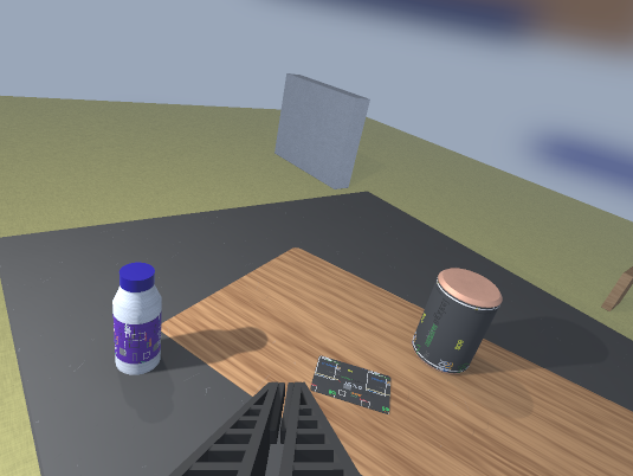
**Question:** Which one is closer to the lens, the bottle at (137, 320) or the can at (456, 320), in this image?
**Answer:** bottle

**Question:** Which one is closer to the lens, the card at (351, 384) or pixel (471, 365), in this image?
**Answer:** card at (351, 384)

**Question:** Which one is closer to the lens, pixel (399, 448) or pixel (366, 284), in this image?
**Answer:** pixel (399, 448)

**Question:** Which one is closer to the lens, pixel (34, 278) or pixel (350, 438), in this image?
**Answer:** pixel (350, 438)

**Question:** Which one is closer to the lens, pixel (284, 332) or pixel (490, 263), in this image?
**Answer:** pixel (284, 332)

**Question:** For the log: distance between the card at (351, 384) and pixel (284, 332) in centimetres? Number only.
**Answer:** 10.5

